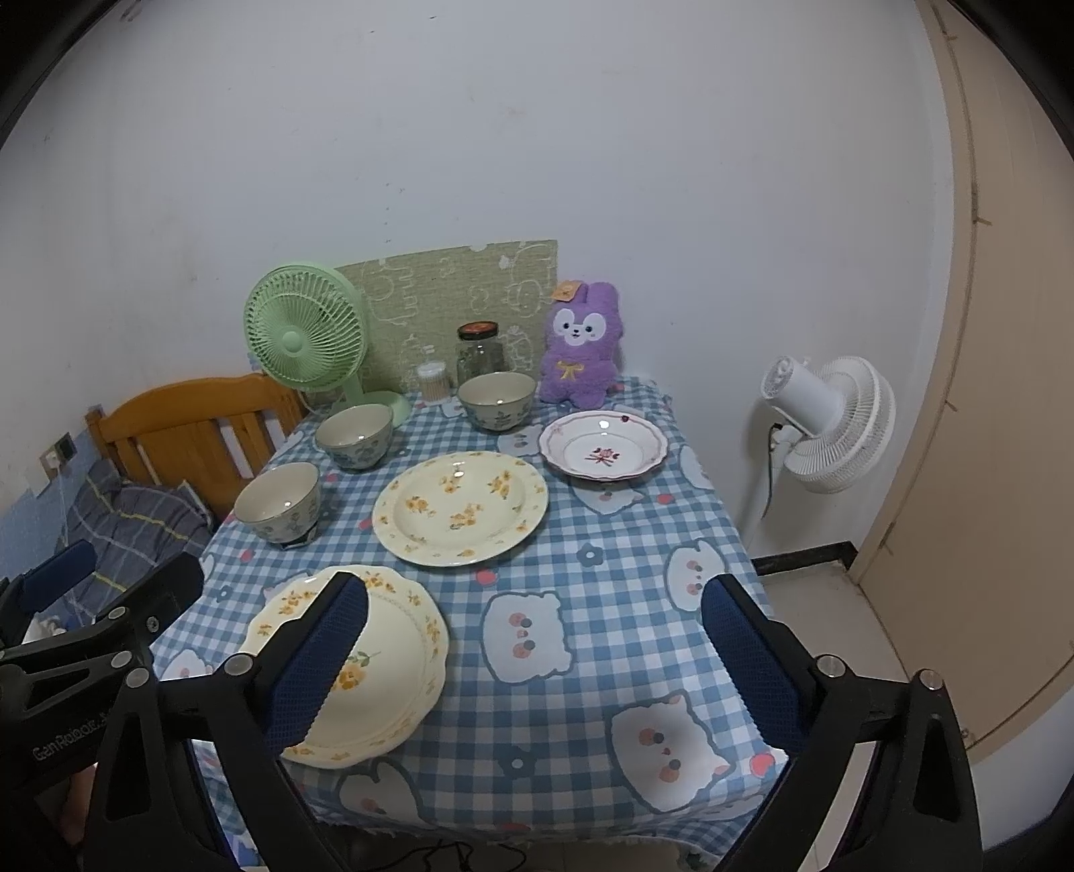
### In a mirror-image copy of this photo, is the purple plush toy to the left or right of the white fan?
right

### If a person has spotted the white fan, is looking rightward in the picture the right advice for finding the purple plush toy?
no

